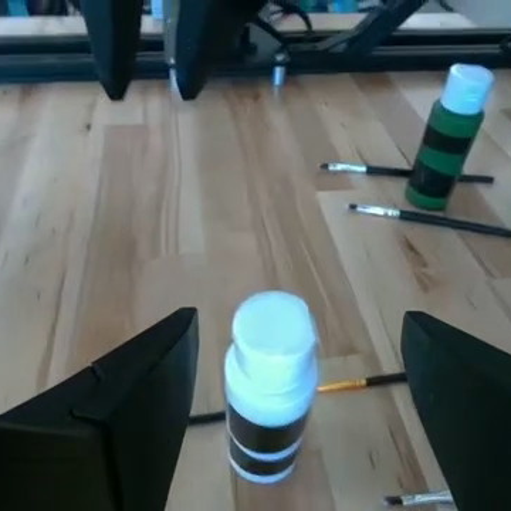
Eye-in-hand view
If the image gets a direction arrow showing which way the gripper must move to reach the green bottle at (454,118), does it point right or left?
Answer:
right
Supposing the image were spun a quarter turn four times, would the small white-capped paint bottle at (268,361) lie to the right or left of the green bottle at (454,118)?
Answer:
left
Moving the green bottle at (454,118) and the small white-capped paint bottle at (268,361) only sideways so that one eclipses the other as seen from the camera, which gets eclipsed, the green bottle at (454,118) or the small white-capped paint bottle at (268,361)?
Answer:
the green bottle
